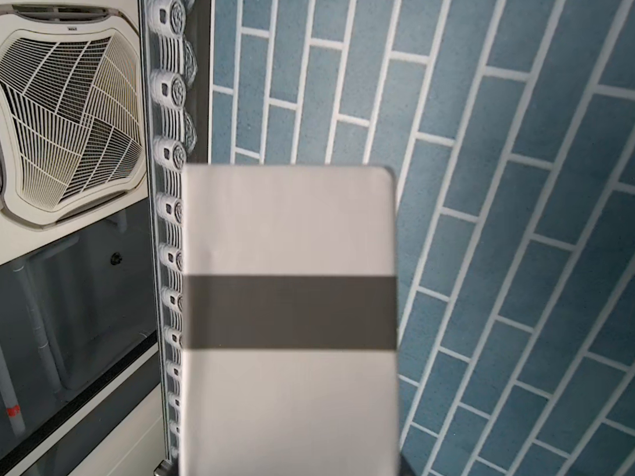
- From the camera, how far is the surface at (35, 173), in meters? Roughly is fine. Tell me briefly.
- The estimated depth of the surface at (35, 173) from the camera is 1.44 m.
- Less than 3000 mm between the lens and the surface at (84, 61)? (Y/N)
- Y
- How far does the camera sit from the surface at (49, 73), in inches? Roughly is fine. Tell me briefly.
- Along the camera's viewing axis, the surface at (49, 73) is 54 in out.
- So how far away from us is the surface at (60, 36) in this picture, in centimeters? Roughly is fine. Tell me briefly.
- The surface at (60, 36) is at a depth of 140 cm.
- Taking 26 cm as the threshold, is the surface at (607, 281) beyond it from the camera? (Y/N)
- Y
